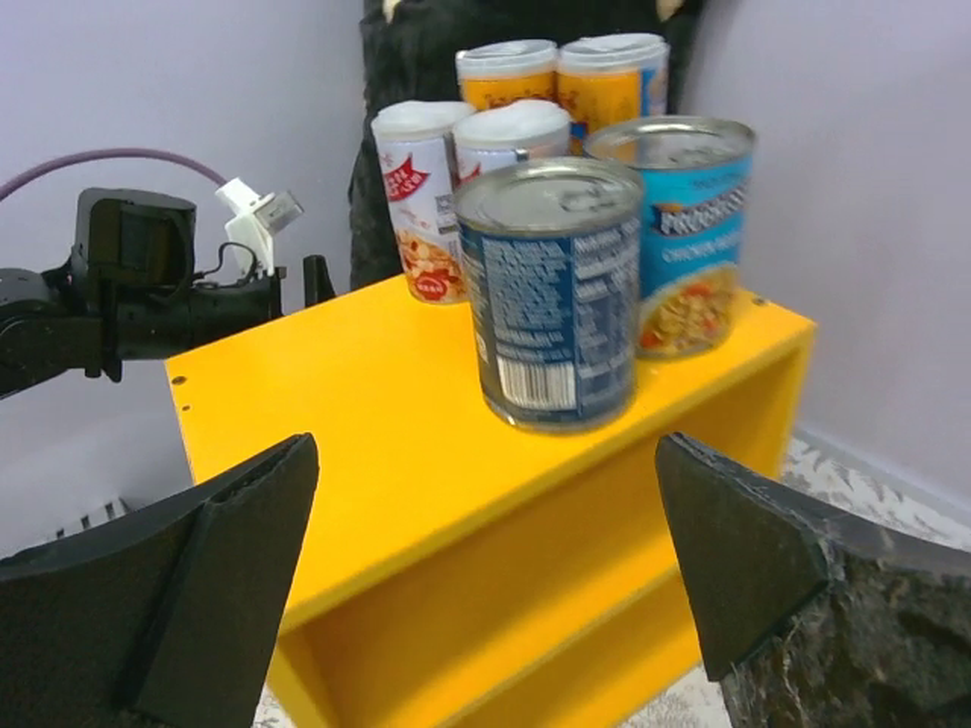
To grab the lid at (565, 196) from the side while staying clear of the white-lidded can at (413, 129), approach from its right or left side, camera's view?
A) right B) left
A
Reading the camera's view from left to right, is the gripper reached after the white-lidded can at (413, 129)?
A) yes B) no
A
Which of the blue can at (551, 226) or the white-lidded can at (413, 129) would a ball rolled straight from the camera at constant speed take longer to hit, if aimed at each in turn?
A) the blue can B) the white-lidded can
B
